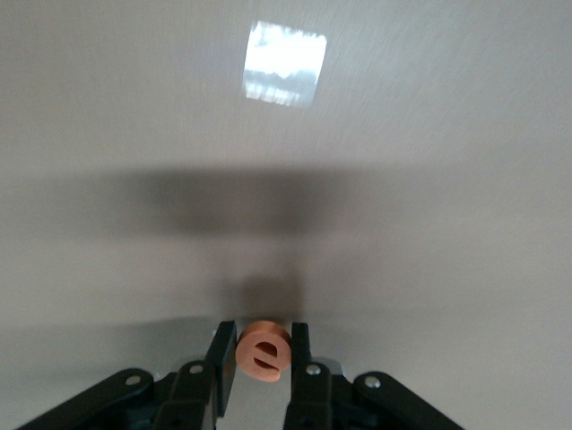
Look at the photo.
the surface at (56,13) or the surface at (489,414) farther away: The surface at (489,414).
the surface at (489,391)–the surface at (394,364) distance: 51 mm.
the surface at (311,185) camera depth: 148 mm.
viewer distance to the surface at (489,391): 169 mm.
